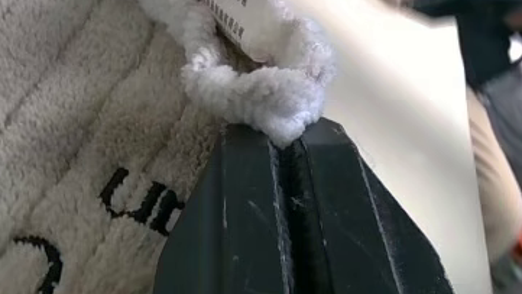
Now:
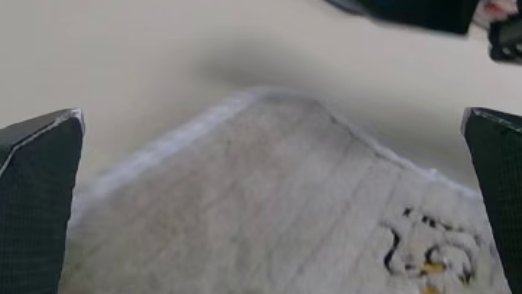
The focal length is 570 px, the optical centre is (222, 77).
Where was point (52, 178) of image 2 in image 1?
on the gripper
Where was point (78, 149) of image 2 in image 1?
on the gripper
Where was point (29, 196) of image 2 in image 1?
on the gripper
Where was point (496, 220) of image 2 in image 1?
on the gripper
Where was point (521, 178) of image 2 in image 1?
on the gripper
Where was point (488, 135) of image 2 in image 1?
on the gripper
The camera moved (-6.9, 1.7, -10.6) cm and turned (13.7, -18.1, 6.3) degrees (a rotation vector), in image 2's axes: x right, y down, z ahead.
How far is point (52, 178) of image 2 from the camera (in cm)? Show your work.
Same point in image 1: it moves with the camera, so can't triangulate
Depth by eye: about 8.7 cm
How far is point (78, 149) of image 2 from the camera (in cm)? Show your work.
Same point in image 1: it moves with the camera, so can't triangulate
Depth by eye: about 10.0 cm
